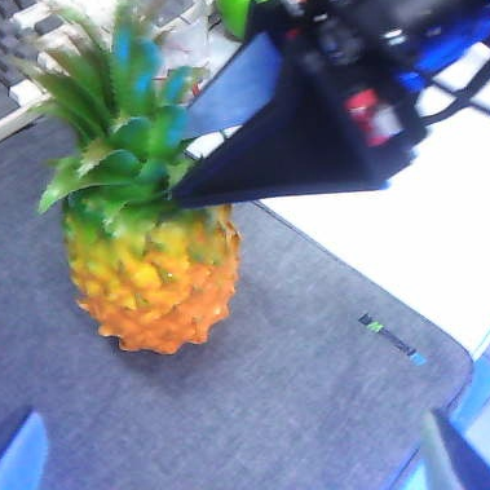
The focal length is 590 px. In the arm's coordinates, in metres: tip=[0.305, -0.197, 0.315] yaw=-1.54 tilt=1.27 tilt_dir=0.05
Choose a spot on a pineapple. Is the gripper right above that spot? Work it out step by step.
Pineapple: at (153, 264)
Where the gripper would land: below the picture
Offset right in the picture ≈ -0.070 m
Offset up in the picture ≈ 0.140 m
Picture right, in the arm's axes = (cos(yaw), sin(yaw)) = (cos(-1.54), sin(-1.54)) = (0.031, -1.000)
Picture up, in the arm's axes = (-sin(yaw), cos(yaw)) = (1.000, 0.031)
Move = offset right × picture right + offset up × picture up = -0.070 × (0.031, -1.000) + 0.140 × (1.000, 0.031) = (0.138, 0.074) m
Goal = tip + move = (0.305, -0.197) + (0.138, 0.074) = (0.443, -0.123) m
Length of the move = √(0.138² + 0.074²) = 0.157 m
Lined up (within 0.02 m)? 0.157 ≥ 0.02, so no
